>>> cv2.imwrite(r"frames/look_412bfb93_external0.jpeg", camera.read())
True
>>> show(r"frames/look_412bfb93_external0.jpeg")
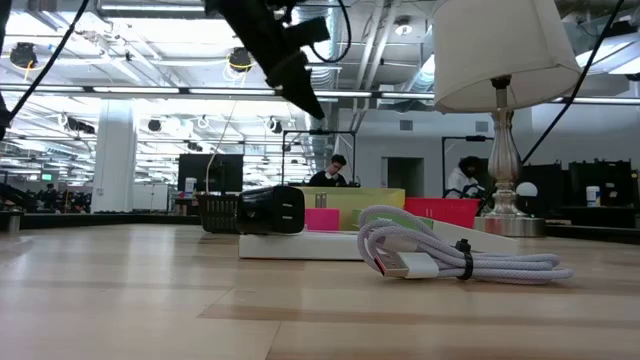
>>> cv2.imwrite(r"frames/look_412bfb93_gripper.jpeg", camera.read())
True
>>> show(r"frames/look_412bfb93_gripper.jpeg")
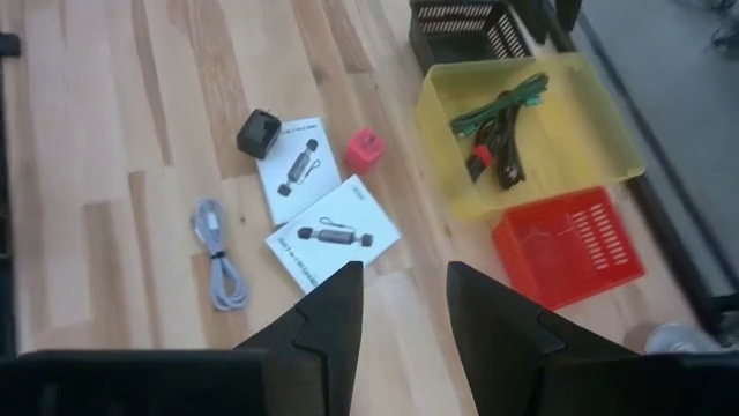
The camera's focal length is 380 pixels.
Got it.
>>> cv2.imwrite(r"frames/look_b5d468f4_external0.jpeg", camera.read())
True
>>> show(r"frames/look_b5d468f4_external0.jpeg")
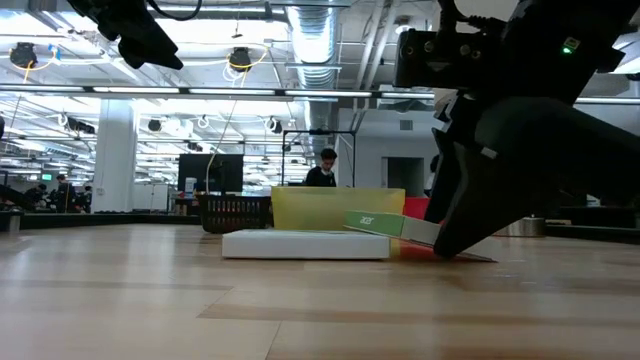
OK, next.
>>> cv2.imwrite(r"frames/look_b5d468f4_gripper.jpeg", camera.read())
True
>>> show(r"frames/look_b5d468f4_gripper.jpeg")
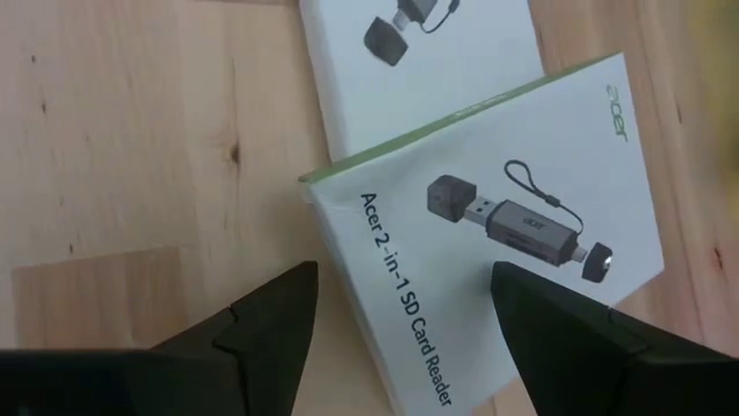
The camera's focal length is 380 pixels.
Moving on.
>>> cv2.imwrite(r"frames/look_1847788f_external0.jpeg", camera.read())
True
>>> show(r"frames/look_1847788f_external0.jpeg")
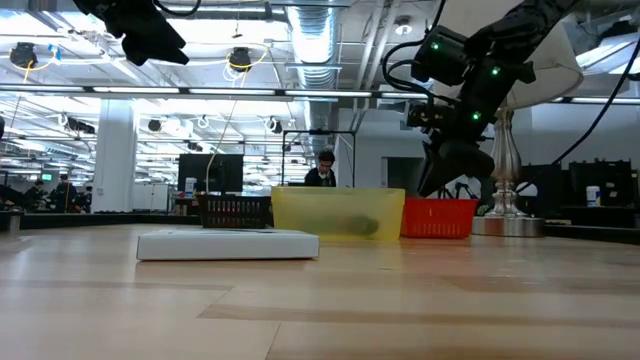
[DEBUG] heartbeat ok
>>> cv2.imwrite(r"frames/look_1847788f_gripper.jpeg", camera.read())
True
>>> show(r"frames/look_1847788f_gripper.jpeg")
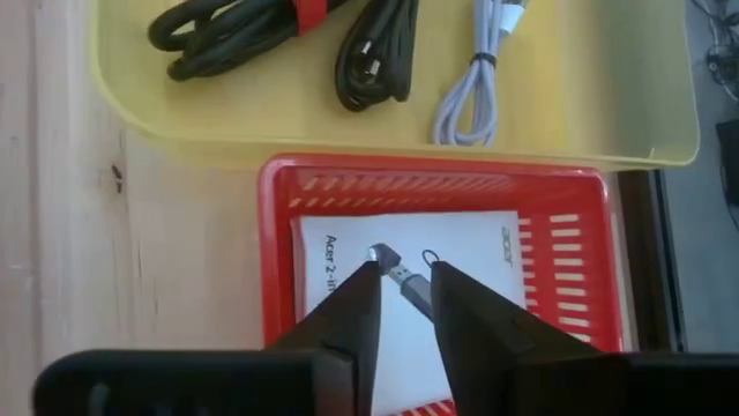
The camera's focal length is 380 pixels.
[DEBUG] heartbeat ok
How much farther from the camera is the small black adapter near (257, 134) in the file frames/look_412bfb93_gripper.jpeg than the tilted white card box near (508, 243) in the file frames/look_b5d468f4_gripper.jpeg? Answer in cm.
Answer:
26.9 centimeters.
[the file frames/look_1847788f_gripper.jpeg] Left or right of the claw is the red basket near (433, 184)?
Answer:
Right.
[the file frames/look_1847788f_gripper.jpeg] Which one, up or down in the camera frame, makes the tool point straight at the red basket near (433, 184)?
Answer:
Up.
